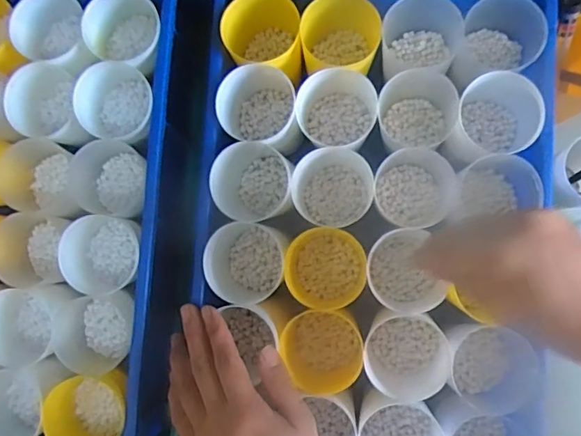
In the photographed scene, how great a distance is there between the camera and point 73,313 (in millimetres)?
417

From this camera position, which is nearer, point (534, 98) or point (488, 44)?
point (534, 98)

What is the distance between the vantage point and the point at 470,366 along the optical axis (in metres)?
0.420

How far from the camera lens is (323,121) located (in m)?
0.455

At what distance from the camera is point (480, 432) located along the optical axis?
413 millimetres

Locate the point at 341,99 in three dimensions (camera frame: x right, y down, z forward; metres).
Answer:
(0.046, -0.105, 0.451)

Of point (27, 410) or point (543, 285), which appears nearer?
point (543, 285)

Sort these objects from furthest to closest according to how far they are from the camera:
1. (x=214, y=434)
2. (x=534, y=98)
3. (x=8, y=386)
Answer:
(x=8, y=386) > (x=534, y=98) > (x=214, y=434)

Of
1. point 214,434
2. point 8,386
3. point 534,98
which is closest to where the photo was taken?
point 214,434

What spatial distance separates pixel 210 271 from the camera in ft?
1.298

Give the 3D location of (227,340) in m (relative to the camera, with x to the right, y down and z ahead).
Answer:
(-0.045, 0.088, 0.364)

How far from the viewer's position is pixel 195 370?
0.364 metres

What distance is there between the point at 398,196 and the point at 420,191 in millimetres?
19

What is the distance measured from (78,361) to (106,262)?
0.083 meters

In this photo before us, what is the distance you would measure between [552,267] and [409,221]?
7.19 inches

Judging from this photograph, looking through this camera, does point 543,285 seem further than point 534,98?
No

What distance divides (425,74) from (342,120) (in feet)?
0.281

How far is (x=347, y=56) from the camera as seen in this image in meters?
0.453

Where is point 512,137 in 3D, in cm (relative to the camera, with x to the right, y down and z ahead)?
(18.9, -6.8, 42.9)

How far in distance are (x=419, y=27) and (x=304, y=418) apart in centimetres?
33.5

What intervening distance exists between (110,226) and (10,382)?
15.4 cm

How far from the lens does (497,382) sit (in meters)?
0.419

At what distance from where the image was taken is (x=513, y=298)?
10.31 inches
